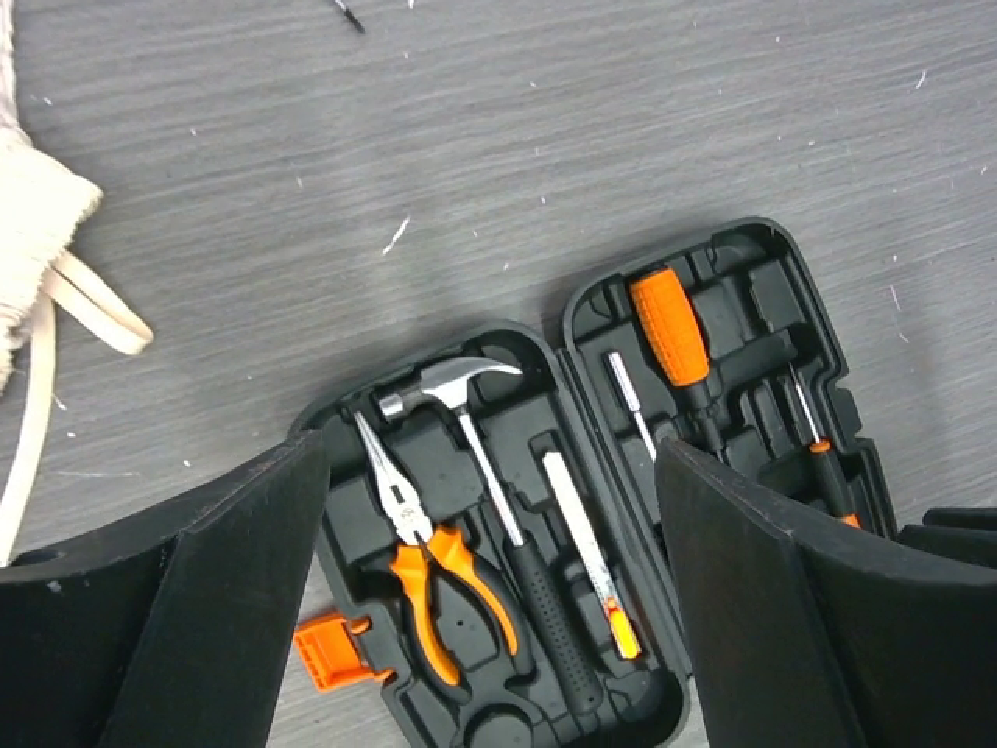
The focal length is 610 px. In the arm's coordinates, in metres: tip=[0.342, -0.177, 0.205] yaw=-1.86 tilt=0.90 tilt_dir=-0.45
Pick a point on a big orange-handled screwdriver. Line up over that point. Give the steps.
Big orange-handled screwdriver: pixel (665, 315)
Where the gripper would land: (430, 409)
Error right in the picture: about 0.123 m
Error up in the picture: about 0.050 m
Picture right, in the arm's axes = (cos(yaw), sin(yaw)) = (cos(-1.86), sin(-1.86)) = (-0.285, -0.958)
Picture up, in the arm's axes = (-sin(yaw), cos(yaw)) = (0.958, -0.285)
Move = error right * picture right + error up * picture up = 0.123 * (-0.285, -0.958) + 0.050 * (0.958, -0.285) = (0.013, -0.132) m
New position = tip + move = (0.342, -0.177) + (0.013, -0.132) = (0.355, -0.309) m
Length of the move = sqrt(0.013^2 + (-0.132)^2) = 0.133 m
Already lined up (within 0.02 m)? 0.133 >= 0.02, so no
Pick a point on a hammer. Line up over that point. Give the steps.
Hammer: pixel (441, 382)
Where the gripper would land: (430, 409)
Error right in the picture: about 0.005 m
Error up in the picture: about 0.014 m
Picture right, in the arm's axes = (cos(yaw), sin(yaw)) = (cos(-1.86), sin(-1.86)) = (-0.285, -0.958)
Picture up, in the arm's axes = (-sin(yaw), cos(yaw)) = (0.958, -0.285)
Move = error right * picture right + error up * picture up = 0.005 * (-0.285, -0.958) + 0.014 * (0.958, -0.285) = (0.012, -0.009) m
New position = tip + move = (0.342, -0.177) + (0.012, -0.009) = (0.354, -0.186) m
Length of the move = sqrt(0.012^2 + (-0.009)^2) = 0.015 m
Already lined up (within 0.02 m)? 0.015 < 0.02, so yes
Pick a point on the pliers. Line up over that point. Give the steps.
Pliers: pixel (396, 491)
Where the gripper would land: (430, 409)
Error right in the picture: about -0.017 m
Error up in the picture: about -0.041 m
Picture right, in the arm's axes = (cos(yaw), sin(yaw)) = (cos(-1.86), sin(-1.86)) = (-0.285, -0.958)
Picture up, in the arm's axes = (-sin(yaw), cos(yaw)) = (0.958, -0.285)
Move = error right * picture right + error up * picture up = -0.017 * (-0.285, -0.958) + (-0.041) * (0.958, -0.285) = (-0.034, 0.028) m
New position = tip + move = (0.342, -0.177) + (-0.034, 0.028) = (0.308, -0.149) m
Length of the move = sqrt((-0.034)^2 + 0.028^2) = 0.044 m
Already lined up (within 0.02 m)? 0.044 >= 0.02, so no
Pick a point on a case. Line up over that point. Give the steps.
Case: pixel (745, 279)
Where the gripper would land: (430, 409)
Error right in the picture: about 0.174 m
Error up in the picture: about 0.073 m
Picture right, in the arm's axes = (cos(yaw), sin(yaw)) = (cos(-1.86), sin(-1.86)) = (-0.285, -0.958)
Picture up, in the arm's axes = (-sin(yaw), cos(yaw)) = (0.958, -0.285)
Move = error right * picture right + error up * picture up = 0.174 * (-0.285, -0.958) + 0.073 * (0.958, -0.285) = (0.020, -0.187) m
New position = tip + move = (0.342, -0.177) + (0.020, -0.187) = (0.362, -0.364) m
Length of the move = sqrt(0.020^2 + (-0.187)^2) = 0.188 m
Already lined up (within 0.02 m)? 0.188 >= 0.02, so no
